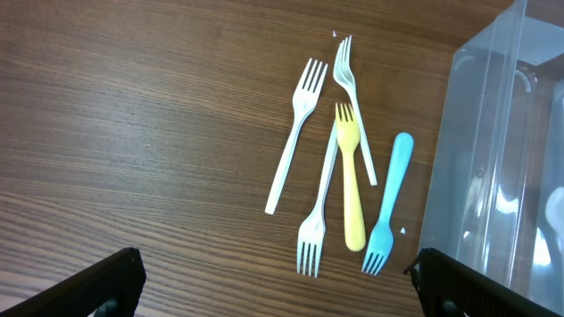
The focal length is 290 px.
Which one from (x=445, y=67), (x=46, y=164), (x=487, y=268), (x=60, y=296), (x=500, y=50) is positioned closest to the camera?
(x=60, y=296)

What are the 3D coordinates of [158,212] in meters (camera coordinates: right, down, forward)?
(-0.125, 0.055, 0.291)

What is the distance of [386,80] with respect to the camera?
330 millimetres

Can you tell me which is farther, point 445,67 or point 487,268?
point 445,67

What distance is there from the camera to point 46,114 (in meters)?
0.30

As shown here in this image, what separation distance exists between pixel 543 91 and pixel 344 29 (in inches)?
9.86

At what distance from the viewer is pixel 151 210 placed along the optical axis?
29.1 cm

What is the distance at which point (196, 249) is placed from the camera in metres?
0.29

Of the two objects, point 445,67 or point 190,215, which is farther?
point 445,67

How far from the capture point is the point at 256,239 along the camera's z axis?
0.967 ft

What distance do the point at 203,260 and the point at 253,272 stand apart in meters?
0.05

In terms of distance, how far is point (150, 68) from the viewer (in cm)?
31.0

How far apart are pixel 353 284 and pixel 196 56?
294 mm

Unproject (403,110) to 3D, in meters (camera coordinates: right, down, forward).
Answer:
(0.138, -0.054, 0.326)

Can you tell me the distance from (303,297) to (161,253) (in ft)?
0.49

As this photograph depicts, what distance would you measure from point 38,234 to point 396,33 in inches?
17.21

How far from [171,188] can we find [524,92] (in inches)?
16.42

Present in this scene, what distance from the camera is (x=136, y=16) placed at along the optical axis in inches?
12.50

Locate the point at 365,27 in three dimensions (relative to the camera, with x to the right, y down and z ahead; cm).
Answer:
(9.7, -15.3, 33.7)

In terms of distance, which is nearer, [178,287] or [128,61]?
[178,287]

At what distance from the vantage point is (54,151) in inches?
11.47

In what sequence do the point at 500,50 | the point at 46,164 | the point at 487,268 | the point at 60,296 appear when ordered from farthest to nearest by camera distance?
the point at 487,268 > the point at 46,164 > the point at 500,50 > the point at 60,296

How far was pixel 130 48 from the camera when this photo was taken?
0.31 meters
